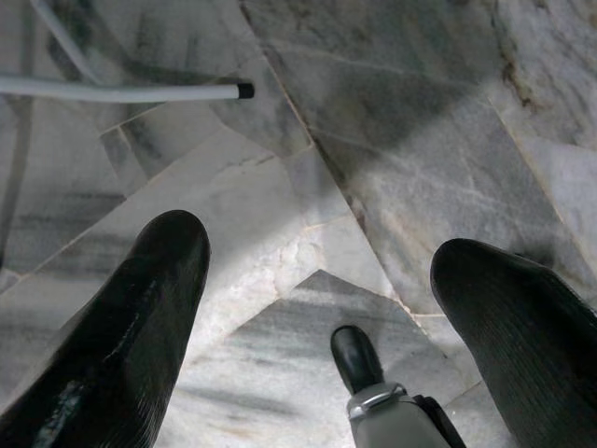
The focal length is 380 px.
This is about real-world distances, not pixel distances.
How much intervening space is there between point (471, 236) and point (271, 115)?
41.8 cm

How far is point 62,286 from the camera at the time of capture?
70.1 cm

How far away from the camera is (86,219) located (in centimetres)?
70.5

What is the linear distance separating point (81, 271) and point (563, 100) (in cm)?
93.2

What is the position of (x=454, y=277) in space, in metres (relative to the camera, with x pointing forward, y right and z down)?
(0.094, 0.038, 0.013)

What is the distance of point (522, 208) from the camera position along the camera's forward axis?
0.667 m

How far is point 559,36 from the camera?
2.256ft

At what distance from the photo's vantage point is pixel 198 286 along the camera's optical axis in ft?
0.322

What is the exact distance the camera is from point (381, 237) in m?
0.671

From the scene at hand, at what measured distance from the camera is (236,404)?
66.5 centimetres

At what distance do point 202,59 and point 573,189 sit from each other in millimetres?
712

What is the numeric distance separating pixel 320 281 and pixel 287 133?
0.272 metres

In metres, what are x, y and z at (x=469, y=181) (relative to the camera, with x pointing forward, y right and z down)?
(0.672, 0.299, -0.077)

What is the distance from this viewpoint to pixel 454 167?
2.213ft

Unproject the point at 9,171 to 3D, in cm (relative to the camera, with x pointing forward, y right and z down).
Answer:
(72.0, -55.6, -10.3)

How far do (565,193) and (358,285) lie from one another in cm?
40.1

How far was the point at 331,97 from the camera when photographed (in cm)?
69.2

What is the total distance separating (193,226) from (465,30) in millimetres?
766
